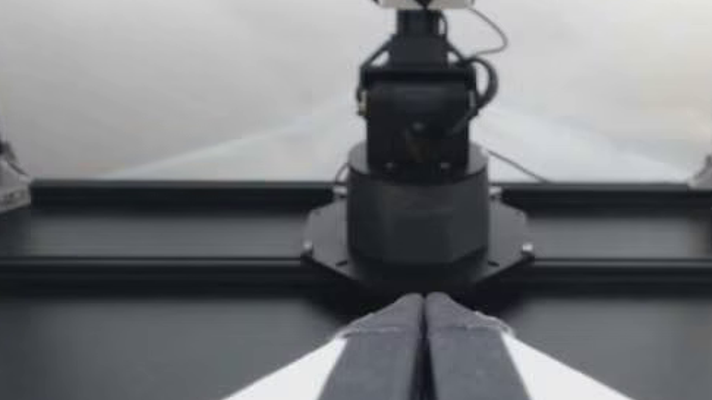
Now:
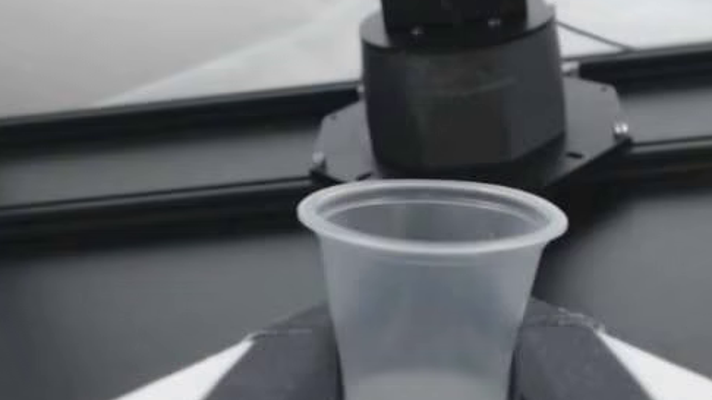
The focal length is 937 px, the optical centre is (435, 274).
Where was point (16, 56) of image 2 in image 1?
[50, 127]
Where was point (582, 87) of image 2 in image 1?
[502, 209]
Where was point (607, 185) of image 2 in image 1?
[514, 286]
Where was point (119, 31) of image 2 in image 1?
[136, 116]
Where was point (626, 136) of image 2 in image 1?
[530, 253]
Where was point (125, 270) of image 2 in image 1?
[159, 314]
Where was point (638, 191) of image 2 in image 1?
[535, 293]
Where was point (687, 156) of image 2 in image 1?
[571, 271]
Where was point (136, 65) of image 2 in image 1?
[146, 143]
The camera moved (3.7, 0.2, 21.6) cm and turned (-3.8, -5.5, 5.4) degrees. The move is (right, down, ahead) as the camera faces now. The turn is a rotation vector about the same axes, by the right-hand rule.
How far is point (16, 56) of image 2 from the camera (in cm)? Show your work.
Same point in image 1: (50, 127)
Lens distortion: small
Corrected for the turn = (50, 127) rotated by (3.8, 5.5, -5.4) degrees = (133, 101)
Parallax in x = 133 - 16 = 117 px
Pixels from centre = 133 - 435 = -302 px
Depth = (focal length · move right - pixels from centre · move ahead) / parallax = (937 · 3.7 - (-302) · 21.6) / 117 = (3466.9 - (-6523.2)) / 117 = 9990.1 / 117 = 85.4 cm
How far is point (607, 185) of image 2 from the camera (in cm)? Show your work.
Same point in image 1: (514, 286)
Lens distortion: small
Corrected for the turn = (514, 286) rotated by (3.8, 5.5, -5.4) degrees = (604, 212)
Parallax in y = 212 - 185 = 27 px
Pixels from centre = 212 - 274 = -62 px
Depth = (focal length · move down - pixels from centre · move ahead) / parallax = (937 · 0.2 - (-62) · 21.6) / 27 = (187.4 - (-1339.2)) / 27 = 1526.6 / 27 = 56.5 cm
